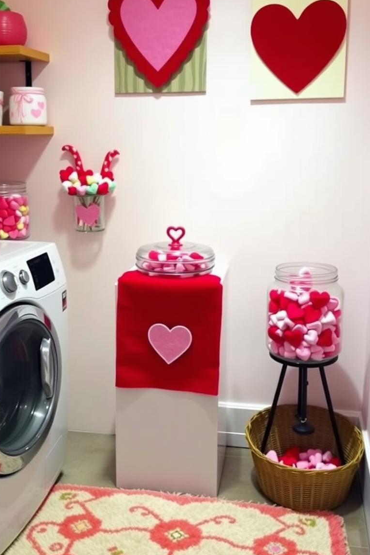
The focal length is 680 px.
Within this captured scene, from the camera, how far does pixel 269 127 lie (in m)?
2.61

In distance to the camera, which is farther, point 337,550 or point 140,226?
point 140,226

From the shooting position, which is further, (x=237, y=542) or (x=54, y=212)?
(x=54, y=212)

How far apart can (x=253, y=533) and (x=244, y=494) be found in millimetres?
260

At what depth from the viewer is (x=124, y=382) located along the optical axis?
7.83 ft

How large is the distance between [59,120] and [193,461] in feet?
4.76

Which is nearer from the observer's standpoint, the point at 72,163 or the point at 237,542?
the point at 237,542

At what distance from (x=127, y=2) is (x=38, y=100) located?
0.50 meters

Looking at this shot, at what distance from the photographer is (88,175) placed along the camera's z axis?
2685 millimetres

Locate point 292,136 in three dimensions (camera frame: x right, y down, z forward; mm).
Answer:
(409, -540, 2599)

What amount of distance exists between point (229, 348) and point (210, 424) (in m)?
0.48

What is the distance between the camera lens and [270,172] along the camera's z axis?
8.67 feet

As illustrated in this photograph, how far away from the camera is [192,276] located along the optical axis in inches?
93.7

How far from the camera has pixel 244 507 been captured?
7.76 feet

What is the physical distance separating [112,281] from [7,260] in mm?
768

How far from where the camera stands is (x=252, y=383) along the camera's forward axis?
2.82 metres

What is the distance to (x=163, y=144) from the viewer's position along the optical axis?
269 cm

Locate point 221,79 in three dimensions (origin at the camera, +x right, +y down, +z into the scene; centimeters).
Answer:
(14, -76, 260)

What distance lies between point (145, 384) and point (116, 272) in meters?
0.61

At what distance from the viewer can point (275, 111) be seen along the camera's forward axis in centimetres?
259

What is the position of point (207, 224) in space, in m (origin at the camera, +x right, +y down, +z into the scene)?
(0.09, -0.21, 2.72)
